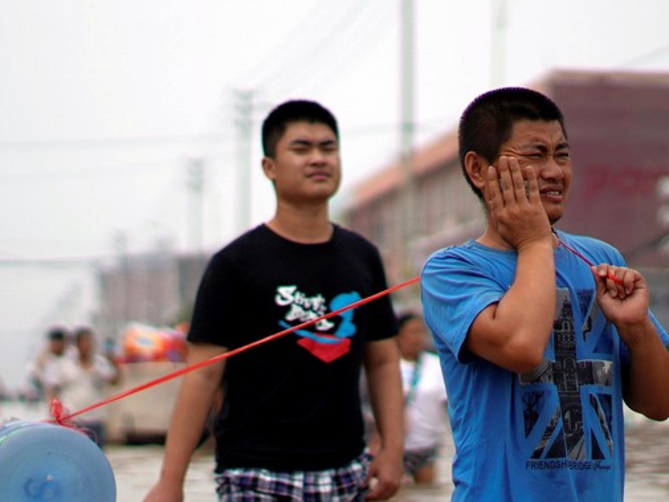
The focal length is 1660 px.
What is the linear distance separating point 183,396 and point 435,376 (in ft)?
30.1

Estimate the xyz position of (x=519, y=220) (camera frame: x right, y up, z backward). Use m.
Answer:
(0.41, 0.07, -3.66)

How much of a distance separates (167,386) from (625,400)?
19.9 meters

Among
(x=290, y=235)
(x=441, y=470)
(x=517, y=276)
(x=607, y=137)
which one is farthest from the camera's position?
(x=607, y=137)

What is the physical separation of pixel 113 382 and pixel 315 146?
63.9ft

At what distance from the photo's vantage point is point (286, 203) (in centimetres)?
550

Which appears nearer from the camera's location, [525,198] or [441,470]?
[525,198]

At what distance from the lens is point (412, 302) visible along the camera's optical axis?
7153 centimetres

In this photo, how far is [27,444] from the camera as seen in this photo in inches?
202

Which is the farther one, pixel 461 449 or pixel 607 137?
pixel 607 137

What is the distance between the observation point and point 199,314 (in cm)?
536

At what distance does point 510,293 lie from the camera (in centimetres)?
357

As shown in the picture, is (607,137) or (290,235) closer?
(290,235)

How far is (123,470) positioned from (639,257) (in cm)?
4783

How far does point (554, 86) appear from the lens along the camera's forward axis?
64.4 meters

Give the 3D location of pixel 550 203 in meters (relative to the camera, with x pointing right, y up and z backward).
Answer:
(0.50, 0.11, -3.85)

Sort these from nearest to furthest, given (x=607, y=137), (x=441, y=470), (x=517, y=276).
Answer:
(x=517, y=276) → (x=441, y=470) → (x=607, y=137)

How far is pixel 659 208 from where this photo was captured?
64.3 meters

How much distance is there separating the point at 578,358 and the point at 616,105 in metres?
62.3

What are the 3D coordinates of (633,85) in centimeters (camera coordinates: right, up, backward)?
(1190, 661, -6539)

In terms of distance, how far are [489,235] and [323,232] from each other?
1.72 metres

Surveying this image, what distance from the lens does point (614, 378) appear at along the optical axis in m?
3.86

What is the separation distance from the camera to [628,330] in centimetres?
368
